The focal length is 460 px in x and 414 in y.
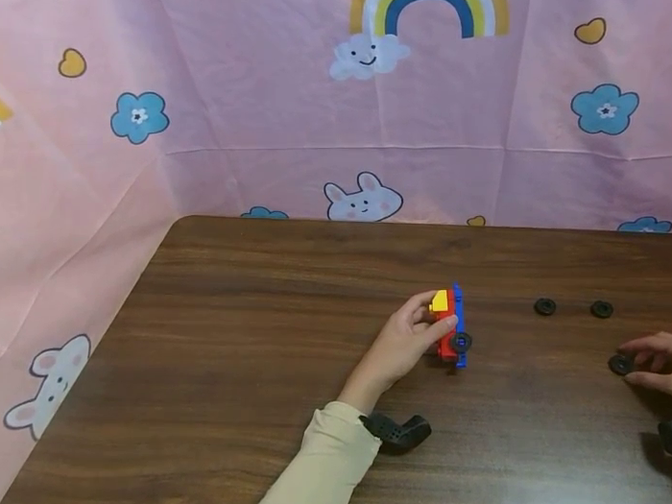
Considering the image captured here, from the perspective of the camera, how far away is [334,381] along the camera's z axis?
59.8 cm

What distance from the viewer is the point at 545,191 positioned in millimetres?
666

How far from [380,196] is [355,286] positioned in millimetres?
169

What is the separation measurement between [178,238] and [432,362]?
0.474 metres

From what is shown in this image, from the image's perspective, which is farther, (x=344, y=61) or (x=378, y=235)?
(x=378, y=235)

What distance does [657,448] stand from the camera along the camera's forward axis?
0.480m

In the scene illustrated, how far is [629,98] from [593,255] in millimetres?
269

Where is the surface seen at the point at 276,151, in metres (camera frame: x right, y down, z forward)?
(-0.089, -0.171, 0.712)

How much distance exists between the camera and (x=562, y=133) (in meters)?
0.581

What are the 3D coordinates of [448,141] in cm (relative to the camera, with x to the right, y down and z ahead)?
(16.0, -17.6, 63.4)

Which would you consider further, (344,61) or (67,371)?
(67,371)

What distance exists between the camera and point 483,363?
1.890 ft

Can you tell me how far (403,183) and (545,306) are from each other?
29.4 cm

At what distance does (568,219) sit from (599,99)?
23.3 centimetres

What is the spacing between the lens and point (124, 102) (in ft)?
2.090

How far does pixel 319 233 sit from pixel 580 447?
0.496 metres

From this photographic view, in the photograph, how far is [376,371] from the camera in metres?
0.522

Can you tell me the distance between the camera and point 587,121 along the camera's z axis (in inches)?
21.91

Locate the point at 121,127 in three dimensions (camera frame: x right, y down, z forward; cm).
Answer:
(-27.7, -18.3, 64.5)

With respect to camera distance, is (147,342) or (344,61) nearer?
(344,61)

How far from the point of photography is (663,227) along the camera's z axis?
67.2 cm
